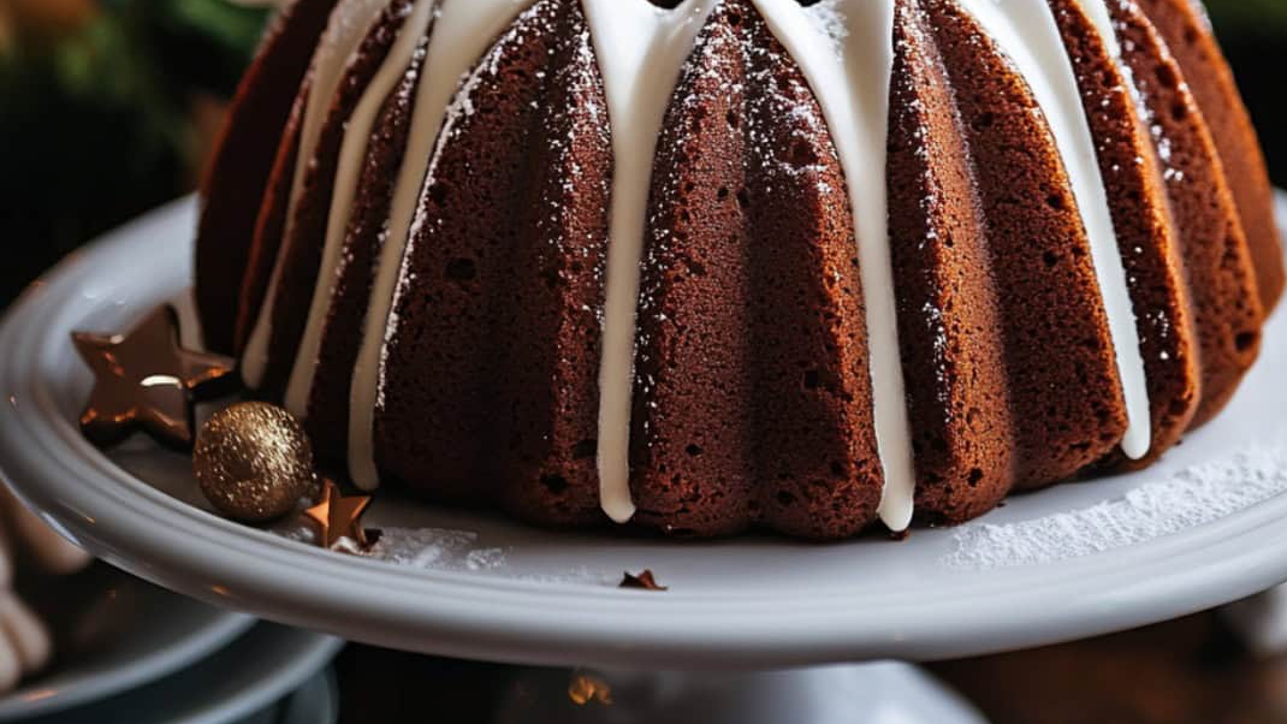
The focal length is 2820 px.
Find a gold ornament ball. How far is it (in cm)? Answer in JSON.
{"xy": [253, 461], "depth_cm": 57.5}
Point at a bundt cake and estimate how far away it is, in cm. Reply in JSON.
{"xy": [742, 177], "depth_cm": 59.4}
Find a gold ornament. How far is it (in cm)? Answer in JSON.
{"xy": [147, 381], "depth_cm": 61.0}
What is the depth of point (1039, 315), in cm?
60.7
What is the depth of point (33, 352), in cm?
64.6
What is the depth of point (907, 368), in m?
0.59
